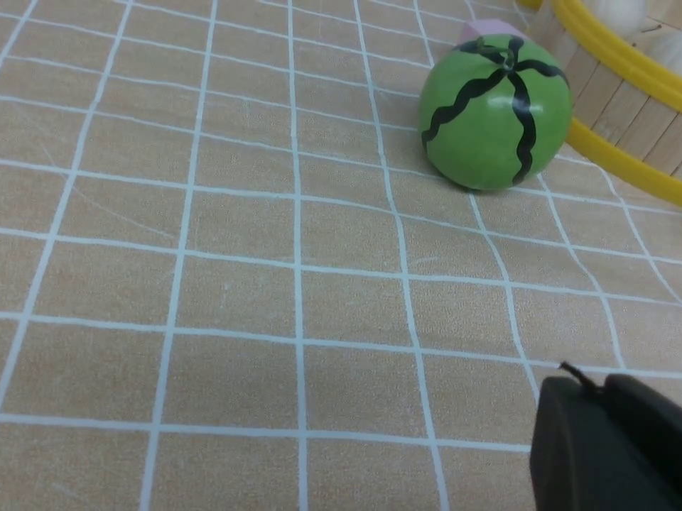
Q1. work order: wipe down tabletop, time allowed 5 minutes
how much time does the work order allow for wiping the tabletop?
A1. it allows 5 minutes.

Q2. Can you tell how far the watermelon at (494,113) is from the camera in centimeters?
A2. 29.2

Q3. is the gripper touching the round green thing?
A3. no, there's a clear gap between them.

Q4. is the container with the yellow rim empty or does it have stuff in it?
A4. it has some white rounded things in it.

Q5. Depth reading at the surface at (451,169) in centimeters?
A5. 32.2

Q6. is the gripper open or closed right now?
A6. can't really tell, since only a dark bit of it shows in the bottom right corner.

